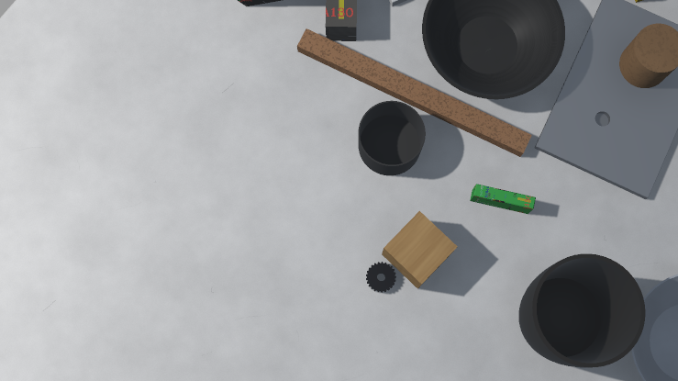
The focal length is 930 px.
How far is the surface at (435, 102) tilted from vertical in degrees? Around 90 degrees.
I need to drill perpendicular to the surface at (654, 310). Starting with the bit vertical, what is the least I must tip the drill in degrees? Around 47 degrees.
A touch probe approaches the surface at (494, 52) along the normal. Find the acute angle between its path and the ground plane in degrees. Around 90 degrees.
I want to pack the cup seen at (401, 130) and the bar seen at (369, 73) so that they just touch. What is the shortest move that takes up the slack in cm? Around 1.5 cm.
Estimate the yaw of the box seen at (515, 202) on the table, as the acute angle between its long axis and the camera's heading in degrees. Around 75 degrees.
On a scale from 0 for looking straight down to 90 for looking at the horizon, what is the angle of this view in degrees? Around 11 degrees.
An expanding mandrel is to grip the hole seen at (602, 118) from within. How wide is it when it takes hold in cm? Around 1.5 cm.
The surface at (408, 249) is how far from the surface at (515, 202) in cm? Around 11.6 cm.
